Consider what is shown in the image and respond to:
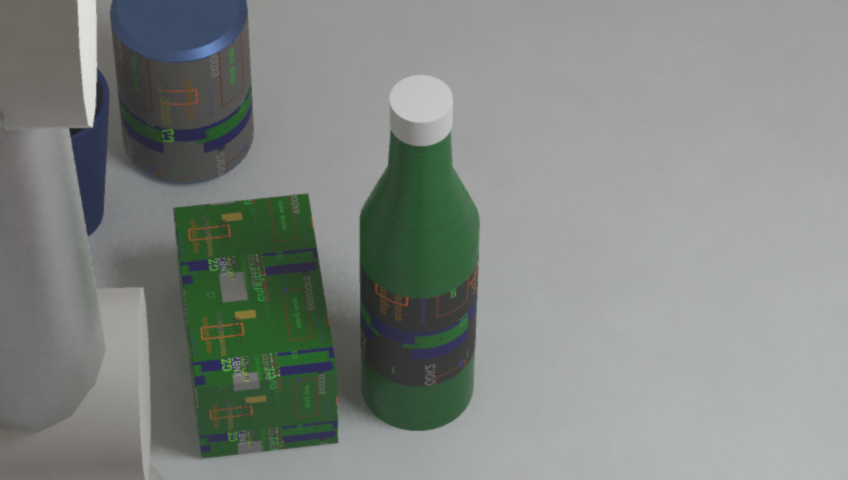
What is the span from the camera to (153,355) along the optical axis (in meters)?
1.66

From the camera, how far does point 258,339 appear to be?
159.0 cm

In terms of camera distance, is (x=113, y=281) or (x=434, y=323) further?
(x=113, y=281)

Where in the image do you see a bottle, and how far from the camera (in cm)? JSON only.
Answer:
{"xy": [418, 269], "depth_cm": 152.6}

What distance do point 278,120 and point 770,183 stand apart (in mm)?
280

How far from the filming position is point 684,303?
1688 mm

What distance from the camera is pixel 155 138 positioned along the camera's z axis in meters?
1.71

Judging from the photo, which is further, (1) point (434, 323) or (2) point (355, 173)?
(2) point (355, 173)

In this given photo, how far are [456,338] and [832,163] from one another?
0.29 m

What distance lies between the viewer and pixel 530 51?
5.911 ft

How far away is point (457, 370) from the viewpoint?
63.20 inches

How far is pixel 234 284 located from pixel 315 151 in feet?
0.54

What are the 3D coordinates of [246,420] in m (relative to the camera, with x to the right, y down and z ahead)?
(-0.091, 0.093, 1.600)

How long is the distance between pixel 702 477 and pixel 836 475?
0.07 m

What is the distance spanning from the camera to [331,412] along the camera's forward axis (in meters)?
1.61

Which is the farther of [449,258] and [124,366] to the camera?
[449,258]

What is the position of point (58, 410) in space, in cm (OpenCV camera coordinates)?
(-16.5, 7.7, 140.3)

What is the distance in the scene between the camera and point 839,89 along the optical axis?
5.859ft
